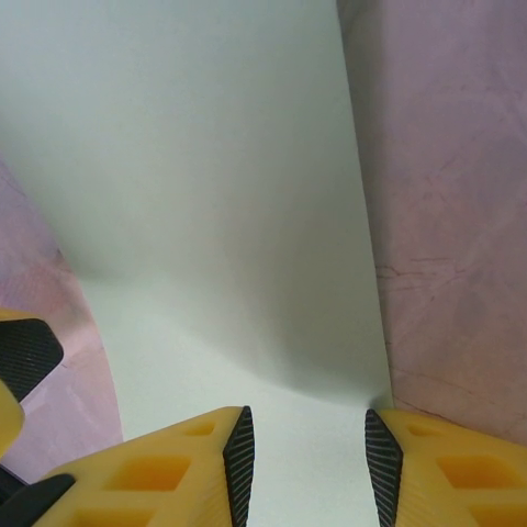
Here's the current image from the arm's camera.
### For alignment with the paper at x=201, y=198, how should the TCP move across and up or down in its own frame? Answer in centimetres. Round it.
left 2 and up 5

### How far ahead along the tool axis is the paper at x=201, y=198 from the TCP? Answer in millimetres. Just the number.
15

